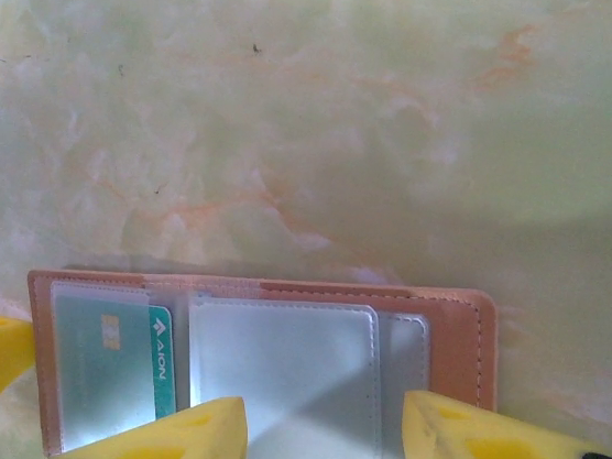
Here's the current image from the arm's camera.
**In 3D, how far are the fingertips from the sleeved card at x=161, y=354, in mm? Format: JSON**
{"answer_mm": 60}

